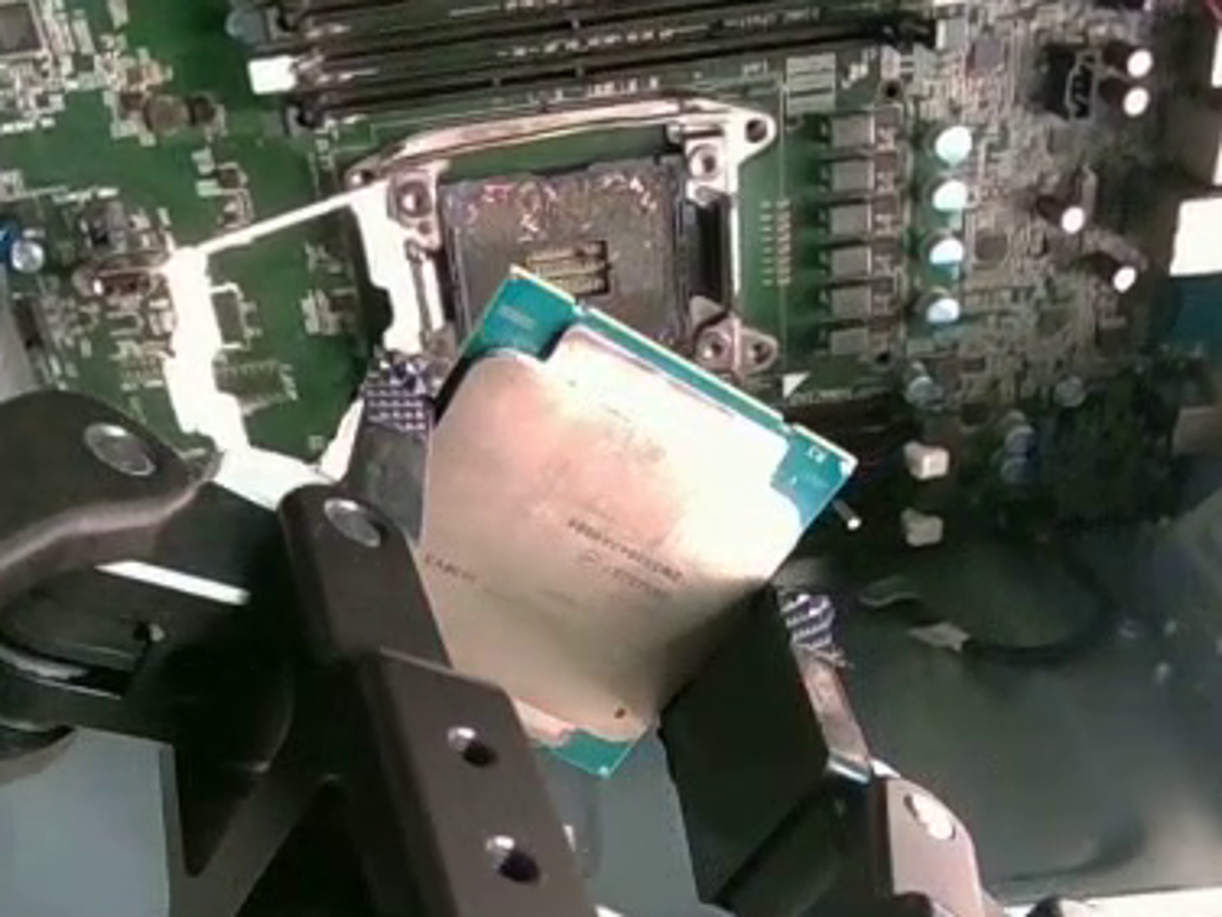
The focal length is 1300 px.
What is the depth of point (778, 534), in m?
0.143
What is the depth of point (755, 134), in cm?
30.5
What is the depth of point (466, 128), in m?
0.304
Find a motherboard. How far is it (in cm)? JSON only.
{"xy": [814, 121], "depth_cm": 30.3}
